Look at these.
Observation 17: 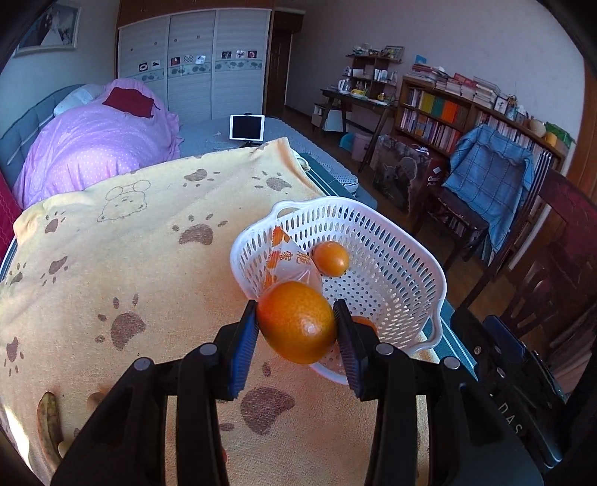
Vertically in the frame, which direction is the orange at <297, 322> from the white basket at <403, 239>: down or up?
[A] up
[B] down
[B] down

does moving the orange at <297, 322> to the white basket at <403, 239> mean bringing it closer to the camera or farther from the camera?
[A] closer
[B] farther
[B] farther

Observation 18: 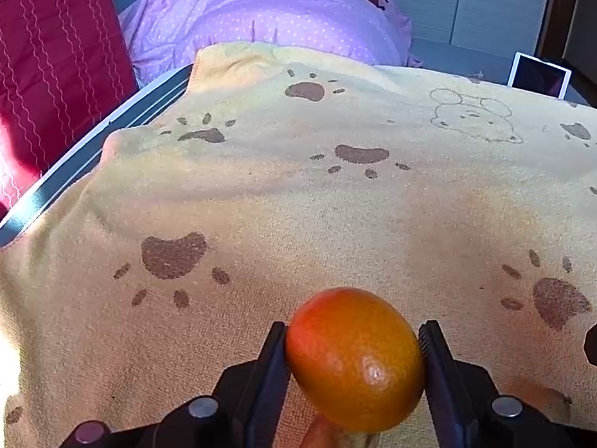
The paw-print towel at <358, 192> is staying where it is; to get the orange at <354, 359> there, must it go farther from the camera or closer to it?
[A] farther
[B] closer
[A] farther

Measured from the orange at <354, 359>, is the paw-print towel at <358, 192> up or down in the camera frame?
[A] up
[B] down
[A] up

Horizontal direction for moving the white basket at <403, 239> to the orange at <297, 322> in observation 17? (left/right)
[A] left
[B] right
[A] left

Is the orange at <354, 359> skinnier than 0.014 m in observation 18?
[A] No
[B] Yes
[A] No

